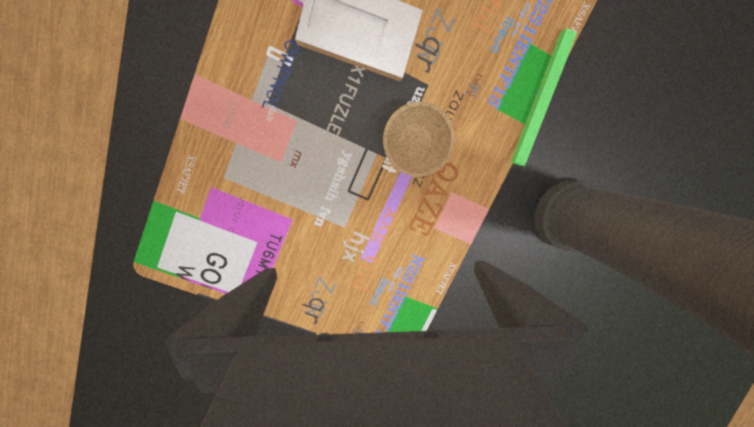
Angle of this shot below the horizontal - 77°
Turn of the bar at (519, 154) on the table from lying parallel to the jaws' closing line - 71°
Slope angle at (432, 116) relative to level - 53°
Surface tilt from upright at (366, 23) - 90°
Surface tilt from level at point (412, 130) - 1°
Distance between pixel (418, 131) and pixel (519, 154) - 12.6 centimetres
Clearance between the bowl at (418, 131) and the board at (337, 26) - 2.9 centimetres
